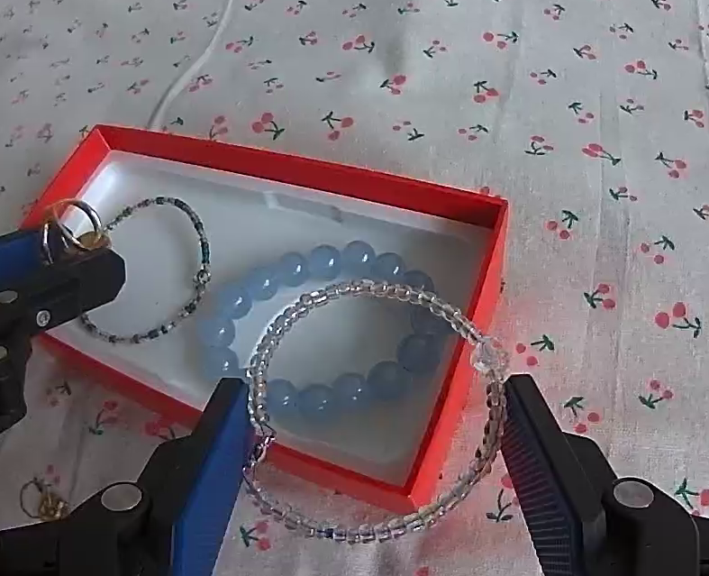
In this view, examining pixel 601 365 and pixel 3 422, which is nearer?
pixel 3 422

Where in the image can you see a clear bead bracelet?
[376,407]

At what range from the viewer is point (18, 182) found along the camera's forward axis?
0.930 feet

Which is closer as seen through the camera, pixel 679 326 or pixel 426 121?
pixel 679 326

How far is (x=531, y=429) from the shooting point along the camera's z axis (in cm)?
9.4

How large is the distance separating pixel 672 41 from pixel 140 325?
0.305 meters

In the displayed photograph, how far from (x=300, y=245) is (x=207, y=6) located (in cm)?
23.4

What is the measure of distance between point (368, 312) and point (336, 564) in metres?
0.084

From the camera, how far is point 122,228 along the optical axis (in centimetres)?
20.9

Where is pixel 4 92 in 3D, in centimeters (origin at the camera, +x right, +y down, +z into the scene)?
(-26.3, -13.9, 33.5)

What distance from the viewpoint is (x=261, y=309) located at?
0.586ft

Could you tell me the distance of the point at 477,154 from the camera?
22.9 cm

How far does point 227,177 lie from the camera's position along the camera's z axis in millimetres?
204

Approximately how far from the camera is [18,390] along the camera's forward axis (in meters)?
0.105

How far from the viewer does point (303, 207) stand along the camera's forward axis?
0.637 feet

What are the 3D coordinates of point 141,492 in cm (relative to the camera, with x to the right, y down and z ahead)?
(-3.3, 3.2, 7.7)

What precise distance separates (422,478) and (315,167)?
107mm

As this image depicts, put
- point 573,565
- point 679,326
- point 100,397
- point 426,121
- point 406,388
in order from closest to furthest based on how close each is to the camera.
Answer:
point 573,565 → point 406,388 → point 679,326 → point 100,397 → point 426,121
